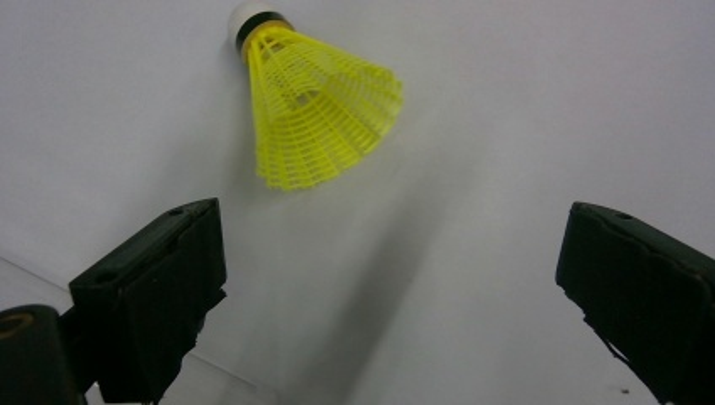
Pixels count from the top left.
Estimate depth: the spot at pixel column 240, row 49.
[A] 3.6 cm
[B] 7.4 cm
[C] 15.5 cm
C
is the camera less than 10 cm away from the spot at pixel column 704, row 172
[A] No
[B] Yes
A
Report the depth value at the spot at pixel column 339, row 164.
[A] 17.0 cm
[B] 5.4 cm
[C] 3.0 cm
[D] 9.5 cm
A
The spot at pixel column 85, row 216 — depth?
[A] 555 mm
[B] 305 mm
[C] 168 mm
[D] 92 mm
C
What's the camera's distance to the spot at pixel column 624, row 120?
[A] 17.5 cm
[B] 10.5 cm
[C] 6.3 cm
A
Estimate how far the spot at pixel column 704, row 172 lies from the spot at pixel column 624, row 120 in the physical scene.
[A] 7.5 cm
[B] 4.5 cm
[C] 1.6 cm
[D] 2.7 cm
B
